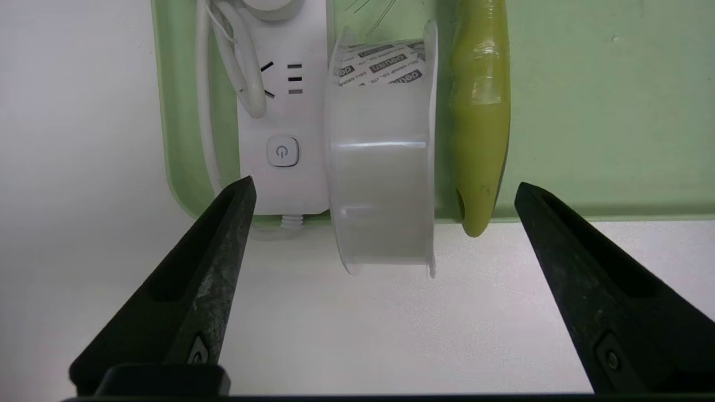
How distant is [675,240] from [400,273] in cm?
15.4

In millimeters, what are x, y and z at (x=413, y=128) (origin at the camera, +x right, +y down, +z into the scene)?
(18, -24, 114)

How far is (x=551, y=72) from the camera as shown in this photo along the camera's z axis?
19.7cm

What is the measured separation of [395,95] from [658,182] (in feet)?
0.56

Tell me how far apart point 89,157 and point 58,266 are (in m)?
0.08

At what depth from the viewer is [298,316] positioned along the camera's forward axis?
0.23 metres

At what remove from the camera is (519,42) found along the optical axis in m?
0.20

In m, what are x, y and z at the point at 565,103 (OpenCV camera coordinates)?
(0.115, -0.056, 0.198)

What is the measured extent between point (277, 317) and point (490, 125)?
17.3 cm

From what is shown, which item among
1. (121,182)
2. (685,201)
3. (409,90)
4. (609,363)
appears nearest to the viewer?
(609,363)

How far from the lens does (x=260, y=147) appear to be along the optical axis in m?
0.18

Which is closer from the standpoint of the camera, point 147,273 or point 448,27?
point 448,27

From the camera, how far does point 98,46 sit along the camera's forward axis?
0.23m

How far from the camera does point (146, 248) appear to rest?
0.24m

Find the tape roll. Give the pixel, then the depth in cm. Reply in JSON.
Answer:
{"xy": [383, 179], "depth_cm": 11.6}

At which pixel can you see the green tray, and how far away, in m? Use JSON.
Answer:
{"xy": [586, 112], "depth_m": 0.197}

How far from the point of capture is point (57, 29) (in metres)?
0.24

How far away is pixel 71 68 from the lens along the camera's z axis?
0.779ft

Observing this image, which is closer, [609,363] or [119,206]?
[609,363]
